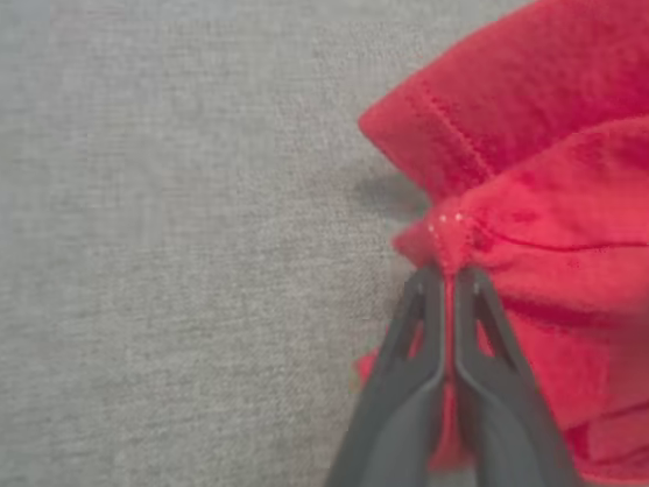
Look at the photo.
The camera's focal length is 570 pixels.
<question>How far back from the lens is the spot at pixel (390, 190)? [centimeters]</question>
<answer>14.6</answer>
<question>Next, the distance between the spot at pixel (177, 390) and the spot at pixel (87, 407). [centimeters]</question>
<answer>1.6</answer>
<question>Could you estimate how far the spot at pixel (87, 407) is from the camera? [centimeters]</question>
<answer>11.9</answer>
